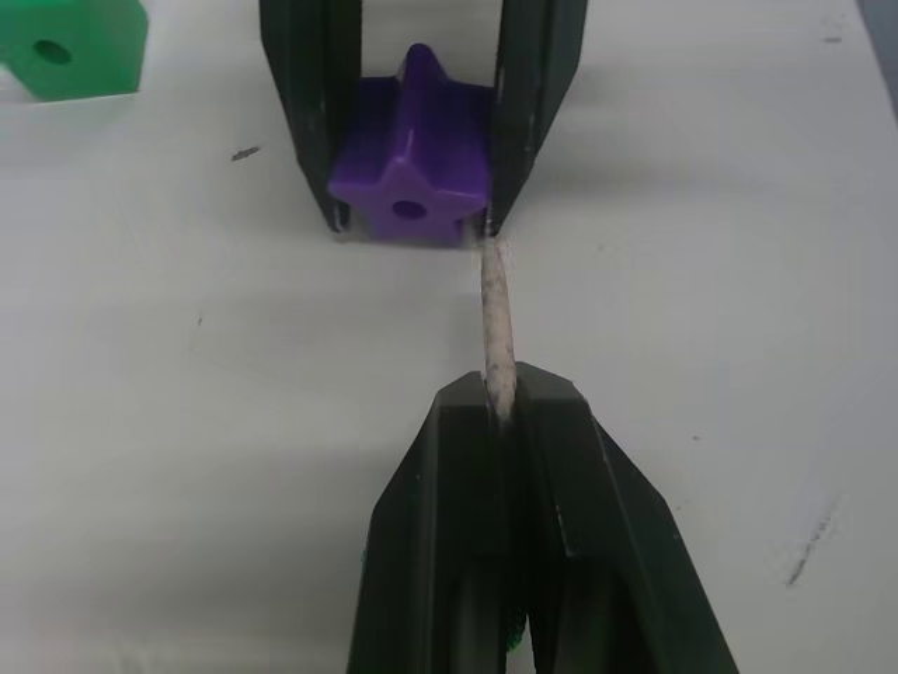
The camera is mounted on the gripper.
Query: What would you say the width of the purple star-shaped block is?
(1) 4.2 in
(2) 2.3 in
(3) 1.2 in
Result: (3) 1.2 in
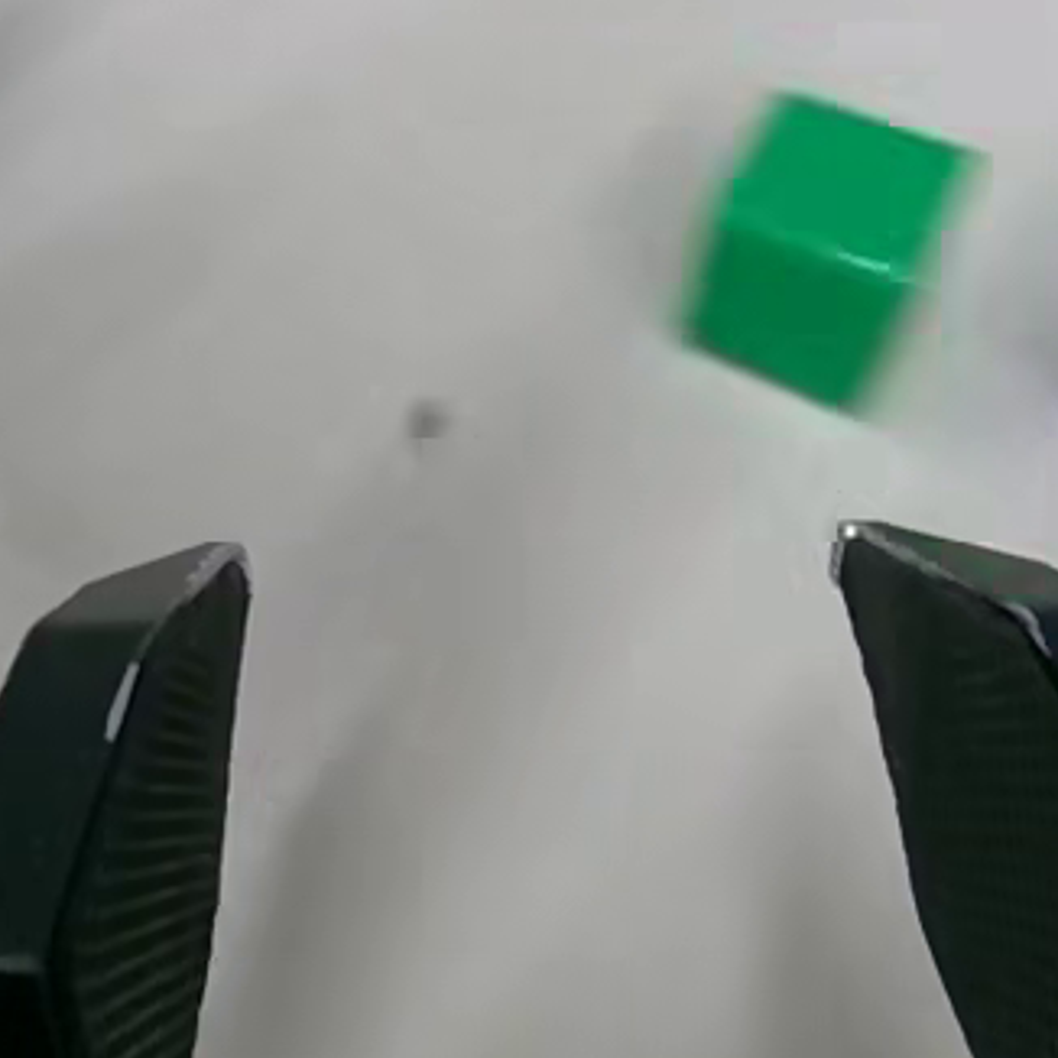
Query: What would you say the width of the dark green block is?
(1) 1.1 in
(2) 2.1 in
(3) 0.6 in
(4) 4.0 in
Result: (1) 1.1 in
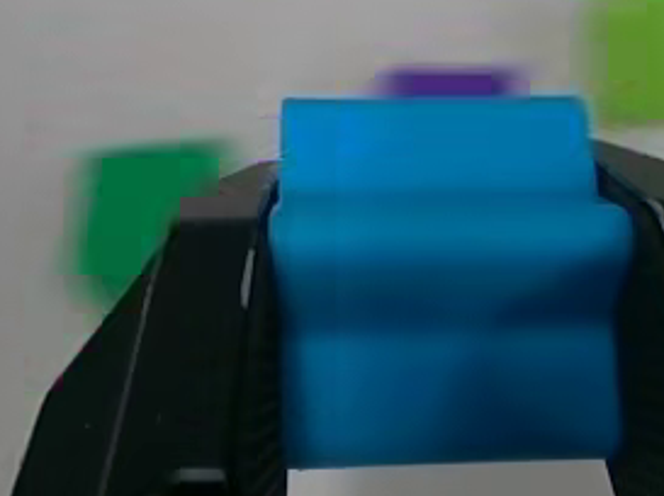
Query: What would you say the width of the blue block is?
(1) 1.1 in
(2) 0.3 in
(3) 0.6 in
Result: (1) 1.1 in
